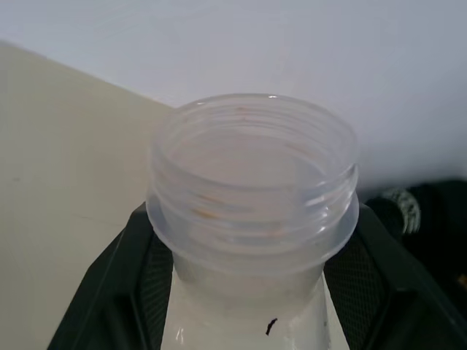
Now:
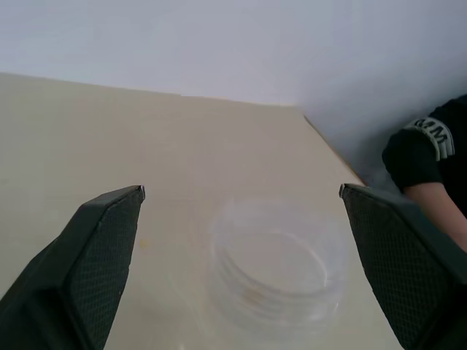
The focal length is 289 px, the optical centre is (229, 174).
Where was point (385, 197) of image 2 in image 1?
on the gripper
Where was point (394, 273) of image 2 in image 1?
on the gripper
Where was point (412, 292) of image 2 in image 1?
on the gripper
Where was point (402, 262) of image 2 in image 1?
on the gripper
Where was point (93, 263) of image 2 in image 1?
on the gripper
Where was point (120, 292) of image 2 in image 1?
on the gripper
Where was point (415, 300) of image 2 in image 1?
on the gripper
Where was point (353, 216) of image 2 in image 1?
on the gripper
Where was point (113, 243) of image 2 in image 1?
on the gripper
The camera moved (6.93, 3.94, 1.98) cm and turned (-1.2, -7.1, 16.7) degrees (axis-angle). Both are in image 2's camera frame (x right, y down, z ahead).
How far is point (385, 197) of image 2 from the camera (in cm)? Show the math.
Same point in image 1: it moves with the camera, so can't triangulate
Depth by eye ≈ 7.8 cm
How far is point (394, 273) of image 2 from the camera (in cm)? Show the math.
Same point in image 1: it moves with the camera, so can't triangulate
Depth by eye ≈ 7.1 cm
